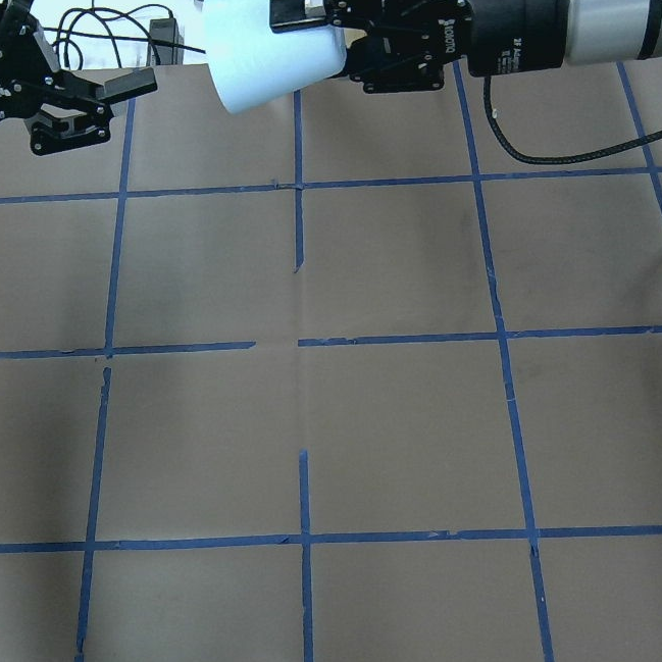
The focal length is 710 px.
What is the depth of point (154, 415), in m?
0.860
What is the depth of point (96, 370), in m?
0.887
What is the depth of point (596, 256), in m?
0.909
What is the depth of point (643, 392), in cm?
83.4
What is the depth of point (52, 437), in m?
0.853
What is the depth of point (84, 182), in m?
1.000
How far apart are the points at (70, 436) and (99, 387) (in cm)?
6.8
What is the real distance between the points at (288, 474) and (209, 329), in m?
0.214
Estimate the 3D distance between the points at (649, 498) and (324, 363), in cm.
39.1
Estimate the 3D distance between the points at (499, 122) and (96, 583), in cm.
79.3
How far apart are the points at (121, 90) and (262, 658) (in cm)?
56.1
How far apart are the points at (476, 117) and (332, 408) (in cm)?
49.0
